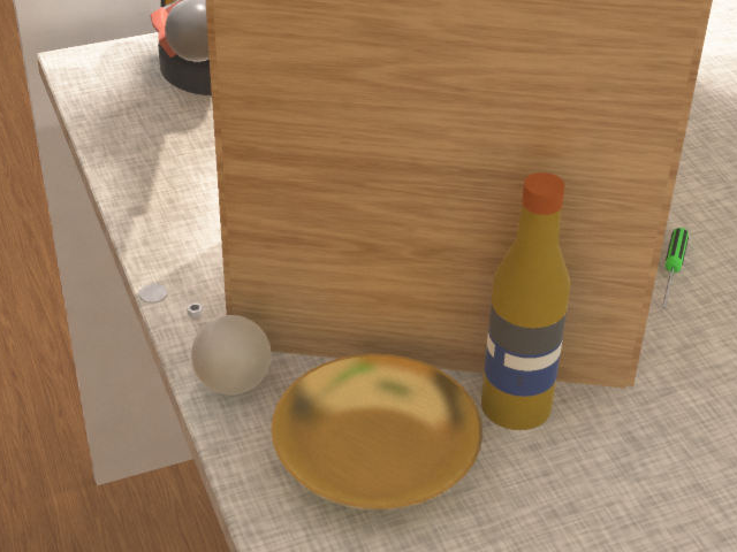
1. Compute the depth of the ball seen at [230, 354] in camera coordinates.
~109.2 cm
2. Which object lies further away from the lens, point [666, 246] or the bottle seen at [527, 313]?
point [666, 246]
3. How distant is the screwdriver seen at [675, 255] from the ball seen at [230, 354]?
~44.7 cm
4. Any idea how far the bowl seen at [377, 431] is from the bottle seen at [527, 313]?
~16.9 cm
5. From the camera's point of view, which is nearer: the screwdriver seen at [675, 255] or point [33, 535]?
the screwdriver seen at [675, 255]
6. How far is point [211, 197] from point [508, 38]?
~48.3 cm
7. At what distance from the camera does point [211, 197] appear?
~134.8 cm
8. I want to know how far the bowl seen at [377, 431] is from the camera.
~110.1 cm
